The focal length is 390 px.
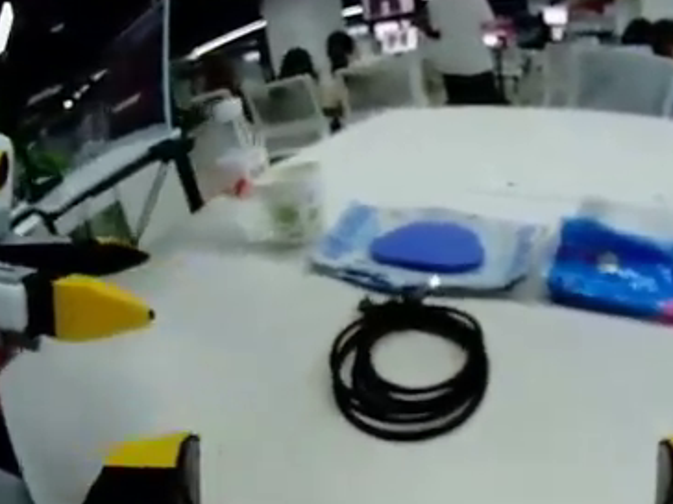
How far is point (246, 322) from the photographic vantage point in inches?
13.66

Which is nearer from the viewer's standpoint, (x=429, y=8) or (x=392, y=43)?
(x=429, y=8)

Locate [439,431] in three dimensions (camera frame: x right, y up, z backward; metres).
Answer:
(0.054, -0.102, -0.199)

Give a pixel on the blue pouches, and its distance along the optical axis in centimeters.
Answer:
[433, 248], 35.3 centimeters

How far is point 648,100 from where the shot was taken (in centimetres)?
108.8

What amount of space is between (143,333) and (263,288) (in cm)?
14.2

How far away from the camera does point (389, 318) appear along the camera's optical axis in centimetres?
28.5

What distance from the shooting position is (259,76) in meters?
4.846

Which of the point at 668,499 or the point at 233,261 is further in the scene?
the point at 233,261

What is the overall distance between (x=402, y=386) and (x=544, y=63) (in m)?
3.233

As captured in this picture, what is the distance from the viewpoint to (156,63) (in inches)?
22.19

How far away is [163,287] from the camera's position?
1.486 ft

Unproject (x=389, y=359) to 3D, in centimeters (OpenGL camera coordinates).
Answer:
(3.5, -7.5, -26.4)

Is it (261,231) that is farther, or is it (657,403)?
(261,231)

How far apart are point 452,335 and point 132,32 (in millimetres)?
782

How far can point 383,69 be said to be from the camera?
6.929 ft

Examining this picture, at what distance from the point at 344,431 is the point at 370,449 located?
22 millimetres

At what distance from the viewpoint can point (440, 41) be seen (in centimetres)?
245.5
